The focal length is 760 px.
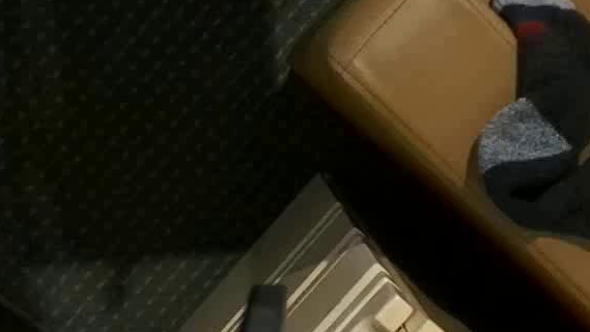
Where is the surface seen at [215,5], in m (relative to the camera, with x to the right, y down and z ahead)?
(-0.120, -0.244, 1.207)

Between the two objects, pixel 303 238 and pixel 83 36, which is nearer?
pixel 303 238

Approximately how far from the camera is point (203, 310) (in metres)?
1.188

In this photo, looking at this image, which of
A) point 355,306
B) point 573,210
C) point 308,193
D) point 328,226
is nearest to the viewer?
point 355,306

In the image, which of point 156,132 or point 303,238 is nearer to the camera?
point 303,238

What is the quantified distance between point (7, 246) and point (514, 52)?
86.2 cm

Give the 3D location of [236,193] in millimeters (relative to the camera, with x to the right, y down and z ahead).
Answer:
(-92, 46, 1243)

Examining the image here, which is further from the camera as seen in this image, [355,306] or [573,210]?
[573,210]

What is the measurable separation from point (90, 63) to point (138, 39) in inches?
3.21

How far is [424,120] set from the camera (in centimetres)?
77.4

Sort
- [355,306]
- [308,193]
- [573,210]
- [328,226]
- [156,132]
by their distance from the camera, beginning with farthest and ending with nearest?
[156,132] → [308,193] → [328,226] → [573,210] → [355,306]

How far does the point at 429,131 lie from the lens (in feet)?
2.542

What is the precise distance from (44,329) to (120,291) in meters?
0.139

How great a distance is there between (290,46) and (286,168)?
193 millimetres

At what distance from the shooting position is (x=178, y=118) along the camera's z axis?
122.6cm

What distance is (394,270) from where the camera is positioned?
61.5cm

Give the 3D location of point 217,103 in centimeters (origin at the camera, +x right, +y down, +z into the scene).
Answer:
(-12.0, -9.7, 122.5)

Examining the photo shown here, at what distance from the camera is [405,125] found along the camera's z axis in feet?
2.539

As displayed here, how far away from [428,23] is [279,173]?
0.524 metres

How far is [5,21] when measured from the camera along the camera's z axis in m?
1.201

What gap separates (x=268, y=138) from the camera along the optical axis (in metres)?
1.233

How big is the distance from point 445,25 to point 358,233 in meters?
0.229

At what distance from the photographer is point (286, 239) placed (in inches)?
39.63
